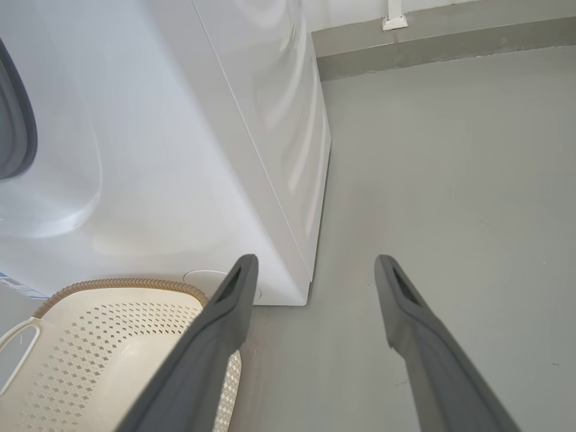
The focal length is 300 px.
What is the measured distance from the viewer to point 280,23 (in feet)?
1.19

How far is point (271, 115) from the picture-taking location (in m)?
0.33

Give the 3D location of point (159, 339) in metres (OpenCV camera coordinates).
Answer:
(-0.205, 0.200, 0.484)

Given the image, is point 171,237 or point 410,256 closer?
point 171,237

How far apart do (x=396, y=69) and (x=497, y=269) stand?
2.291ft

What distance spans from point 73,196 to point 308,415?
0.38m

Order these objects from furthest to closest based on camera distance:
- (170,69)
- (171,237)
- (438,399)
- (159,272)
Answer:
1. (159,272)
2. (171,237)
3. (170,69)
4. (438,399)

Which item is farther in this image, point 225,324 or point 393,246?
point 393,246

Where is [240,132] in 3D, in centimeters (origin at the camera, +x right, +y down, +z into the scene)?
(-4.0, -7.1, 25.6)

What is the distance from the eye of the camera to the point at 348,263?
485mm

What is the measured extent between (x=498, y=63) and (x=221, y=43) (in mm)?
854

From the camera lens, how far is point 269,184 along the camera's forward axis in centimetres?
31.2

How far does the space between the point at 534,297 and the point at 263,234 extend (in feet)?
1.21

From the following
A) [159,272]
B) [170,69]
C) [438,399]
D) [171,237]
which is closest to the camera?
[438,399]

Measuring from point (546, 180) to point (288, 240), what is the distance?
469 millimetres

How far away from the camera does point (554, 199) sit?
1.463ft

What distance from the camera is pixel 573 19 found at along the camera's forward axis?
0.68 meters

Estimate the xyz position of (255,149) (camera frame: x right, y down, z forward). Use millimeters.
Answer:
(-30, -63, 285)

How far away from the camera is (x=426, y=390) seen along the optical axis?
62 millimetres

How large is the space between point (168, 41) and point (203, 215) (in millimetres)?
155

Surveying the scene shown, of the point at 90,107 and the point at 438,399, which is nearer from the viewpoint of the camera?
the point at 438,399

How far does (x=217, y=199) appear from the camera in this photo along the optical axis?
269 mm

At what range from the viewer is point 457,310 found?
38.6cm
